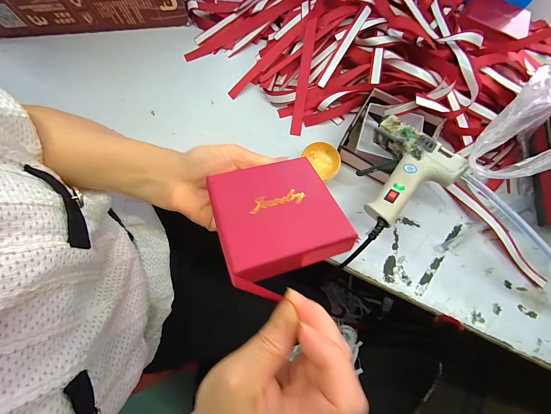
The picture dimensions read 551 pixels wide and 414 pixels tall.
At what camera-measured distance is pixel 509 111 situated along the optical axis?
0.28 m

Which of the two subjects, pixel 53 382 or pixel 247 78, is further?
pixel 247 78

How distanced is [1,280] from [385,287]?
337 millimetres

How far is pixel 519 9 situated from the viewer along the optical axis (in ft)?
1.27

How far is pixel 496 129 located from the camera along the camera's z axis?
0.27 meters

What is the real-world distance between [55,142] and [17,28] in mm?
377

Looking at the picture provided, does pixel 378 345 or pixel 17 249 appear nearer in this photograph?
pixel 17 249

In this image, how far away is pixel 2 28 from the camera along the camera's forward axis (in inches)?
16.89

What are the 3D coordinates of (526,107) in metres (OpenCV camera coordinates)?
(0.264, -0.105, 0.271)

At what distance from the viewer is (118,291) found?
0.24 m

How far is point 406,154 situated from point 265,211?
20.5 centimetres

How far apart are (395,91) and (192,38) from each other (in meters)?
0.34

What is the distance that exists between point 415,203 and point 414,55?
20.9 centimetres

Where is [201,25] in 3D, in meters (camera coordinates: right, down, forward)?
(-0.125, -0.306, 0.434)

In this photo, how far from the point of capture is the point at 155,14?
42.0 cm

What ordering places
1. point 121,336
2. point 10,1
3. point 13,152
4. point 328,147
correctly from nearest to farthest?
1. point 13,152
2. point 121,336
3. point 328,147
4. point 10,1

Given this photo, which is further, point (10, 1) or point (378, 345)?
point (378, 345)

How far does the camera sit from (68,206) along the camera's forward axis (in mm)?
200

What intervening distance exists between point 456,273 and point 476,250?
3.9 centimetres

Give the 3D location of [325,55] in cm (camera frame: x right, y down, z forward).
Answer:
(7.6, -22.9, 38.9)

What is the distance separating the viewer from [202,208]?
0.745 feet

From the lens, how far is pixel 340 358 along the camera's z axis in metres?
0.12

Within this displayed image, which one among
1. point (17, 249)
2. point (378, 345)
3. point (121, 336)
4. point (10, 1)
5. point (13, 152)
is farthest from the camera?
point (378, 345)
